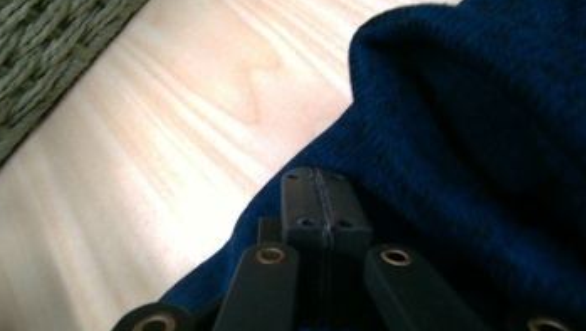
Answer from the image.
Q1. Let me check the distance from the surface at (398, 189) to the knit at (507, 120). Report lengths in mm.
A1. 28

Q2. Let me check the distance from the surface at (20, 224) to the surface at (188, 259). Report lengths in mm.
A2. 99

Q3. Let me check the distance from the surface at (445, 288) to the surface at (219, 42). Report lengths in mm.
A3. 128

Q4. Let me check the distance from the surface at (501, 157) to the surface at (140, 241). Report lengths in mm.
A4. 123

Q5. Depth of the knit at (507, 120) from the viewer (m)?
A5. 0.084

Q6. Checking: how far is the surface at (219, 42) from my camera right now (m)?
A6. 0.152

